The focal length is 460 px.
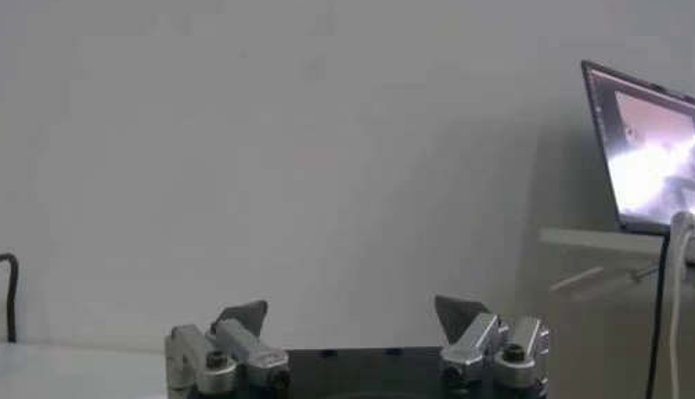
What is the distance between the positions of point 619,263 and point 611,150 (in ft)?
0.53

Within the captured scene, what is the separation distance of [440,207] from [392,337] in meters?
0.19

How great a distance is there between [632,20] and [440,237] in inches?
19.16

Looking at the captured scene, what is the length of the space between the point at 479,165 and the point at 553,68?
7.66 inches

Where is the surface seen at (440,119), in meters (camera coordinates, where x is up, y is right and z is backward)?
(0.109, 0.129, -0.636)

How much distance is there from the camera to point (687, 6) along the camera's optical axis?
782 millimetres

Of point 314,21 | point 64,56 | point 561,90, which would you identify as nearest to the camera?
point 64,56

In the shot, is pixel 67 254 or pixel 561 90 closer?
pixel 67 254

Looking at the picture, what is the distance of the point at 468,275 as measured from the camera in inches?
25.62

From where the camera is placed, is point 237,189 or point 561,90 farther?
point 561,90

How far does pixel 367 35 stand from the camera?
23.67 inches

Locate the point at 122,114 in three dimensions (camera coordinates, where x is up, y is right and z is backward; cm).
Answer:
(9.7, -25.9, -52.0)

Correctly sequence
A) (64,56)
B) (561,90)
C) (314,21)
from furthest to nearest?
(561,90) > (314,21) > (64,56)

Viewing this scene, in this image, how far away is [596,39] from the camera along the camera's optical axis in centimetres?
71.9

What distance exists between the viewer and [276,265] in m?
0.57

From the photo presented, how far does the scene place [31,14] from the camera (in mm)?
493

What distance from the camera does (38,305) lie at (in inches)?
19.63

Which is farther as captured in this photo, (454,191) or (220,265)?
(454,191)

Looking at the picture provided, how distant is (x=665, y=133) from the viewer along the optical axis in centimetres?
64.5

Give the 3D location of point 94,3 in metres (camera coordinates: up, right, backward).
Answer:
(0.220, -0.284, -0.509)

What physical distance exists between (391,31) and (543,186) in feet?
1.05

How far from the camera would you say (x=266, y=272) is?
0.57 meters

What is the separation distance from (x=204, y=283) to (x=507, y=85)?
50.0cm
